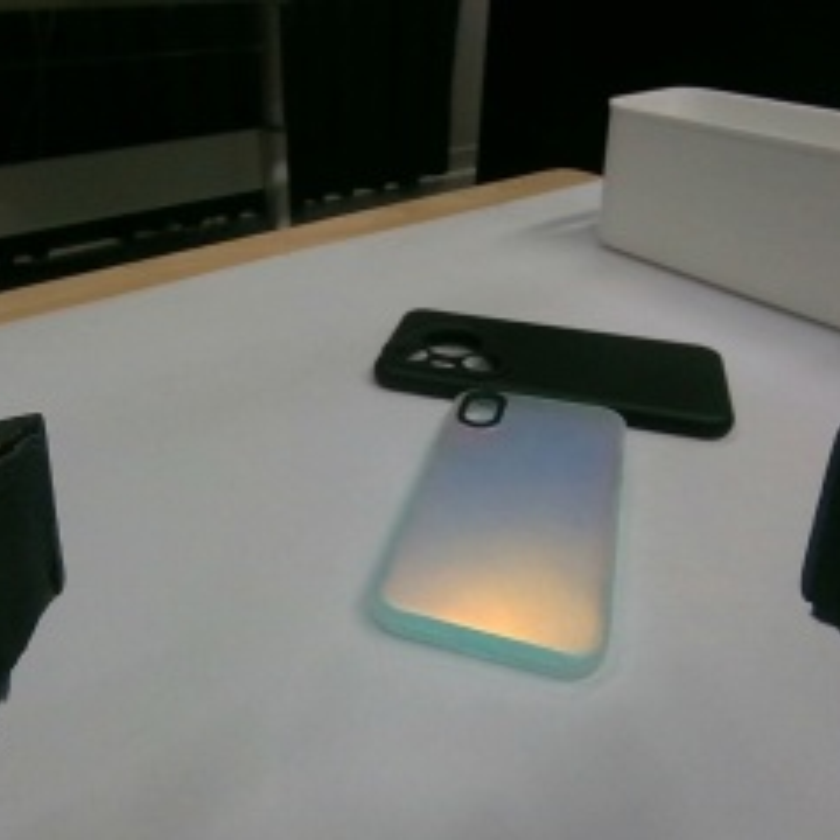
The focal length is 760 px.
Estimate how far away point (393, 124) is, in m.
2.613
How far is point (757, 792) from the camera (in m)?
0.196
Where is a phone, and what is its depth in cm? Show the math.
Position in the image: (491, 586)
Edge pixels: (410, 500), (614, 551)
Apparent size = sqrt((614 - 410)**2 + (551 - 500)**2) = 210 px
Actual size ~ 7.4 cm
Distance from the camera = focal length * actual size / apparent size = 760 * 7.4 / 210 = 26.8 cm
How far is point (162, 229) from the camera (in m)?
2.192
